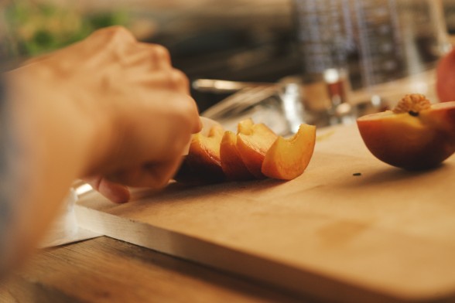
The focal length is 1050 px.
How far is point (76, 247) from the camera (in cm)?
72.5
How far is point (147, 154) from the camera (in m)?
0.62
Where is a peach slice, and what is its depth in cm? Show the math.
Position in the image: (254, 144)
Endpoints: (251, 119), (255, 177)
Size in the image = √((255 - 251)² + (177 - 119)²) = 58 px
True size ≈ 4.2 cm
Distance = focal length · true size / size in the image = 1050 · 4.2 / 58 = 76.0 cm
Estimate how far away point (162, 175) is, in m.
0.66
